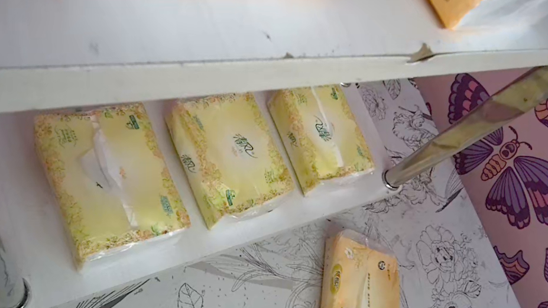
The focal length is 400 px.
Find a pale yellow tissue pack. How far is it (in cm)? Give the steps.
Position in the image: (100, 155)
Edge pixels: (54, 193), (161, 153)
Size in the image = sqrt((161 - 54)^2 + (193 - 153)^2) = 114 px
Actual size: about 9.0 cm
Depth = focal length * actual size / size in the image = 400 * 9.0 / 114 = 31.6 cm
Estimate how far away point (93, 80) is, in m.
0.101
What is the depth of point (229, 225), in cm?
41.2
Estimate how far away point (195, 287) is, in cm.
44.1
